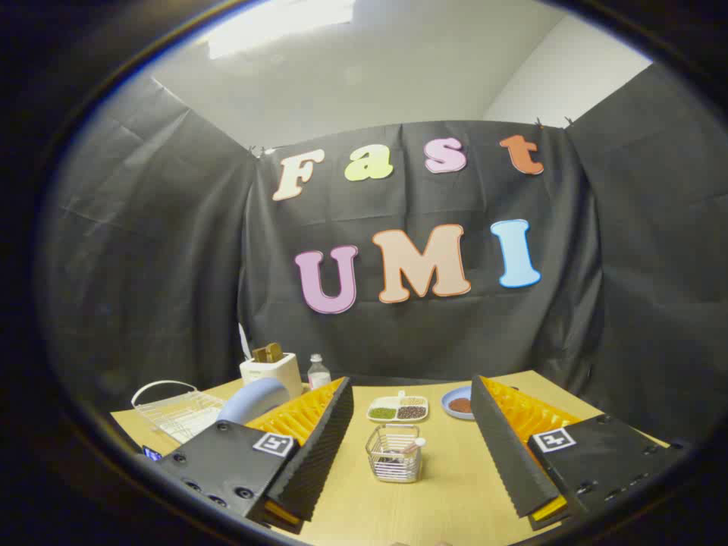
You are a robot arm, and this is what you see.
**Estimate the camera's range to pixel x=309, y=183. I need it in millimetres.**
1151

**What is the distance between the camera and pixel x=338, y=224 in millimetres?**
1074

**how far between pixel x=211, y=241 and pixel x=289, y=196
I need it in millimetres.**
456

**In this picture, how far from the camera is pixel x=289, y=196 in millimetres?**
1159

